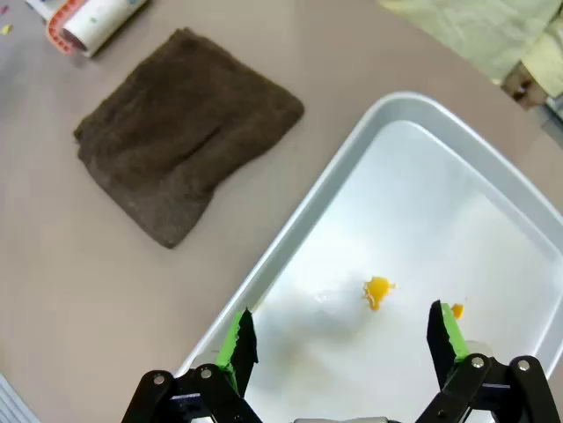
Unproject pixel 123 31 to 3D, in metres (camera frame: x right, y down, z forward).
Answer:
(-0.172, -0.213, 0.289)

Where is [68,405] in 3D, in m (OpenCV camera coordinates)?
(-0.203, 0.180, 0.228)

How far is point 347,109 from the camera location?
0.266 meters

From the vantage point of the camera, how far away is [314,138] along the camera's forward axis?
26.2cm

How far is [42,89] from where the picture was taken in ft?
0.925

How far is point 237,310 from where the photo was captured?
22.4 cm

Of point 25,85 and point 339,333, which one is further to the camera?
point 25,85

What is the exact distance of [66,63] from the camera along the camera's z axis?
0.286 metres

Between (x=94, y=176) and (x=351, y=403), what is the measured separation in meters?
0.292

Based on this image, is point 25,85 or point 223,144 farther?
point 25,85

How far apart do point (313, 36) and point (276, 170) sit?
14.6 centimetres

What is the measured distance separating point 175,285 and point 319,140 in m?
0.168

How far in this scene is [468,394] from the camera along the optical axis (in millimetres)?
66

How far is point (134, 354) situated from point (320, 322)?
0.158 metres

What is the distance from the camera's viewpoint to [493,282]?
0.238 m

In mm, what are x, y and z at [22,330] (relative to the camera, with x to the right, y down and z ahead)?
(-259, 112, 240)

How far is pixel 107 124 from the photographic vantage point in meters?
0.258

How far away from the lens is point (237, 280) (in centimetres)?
24.5

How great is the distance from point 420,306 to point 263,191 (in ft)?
0.521

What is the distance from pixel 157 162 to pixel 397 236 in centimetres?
20.5

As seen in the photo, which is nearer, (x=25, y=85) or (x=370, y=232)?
(x=370, y=232)
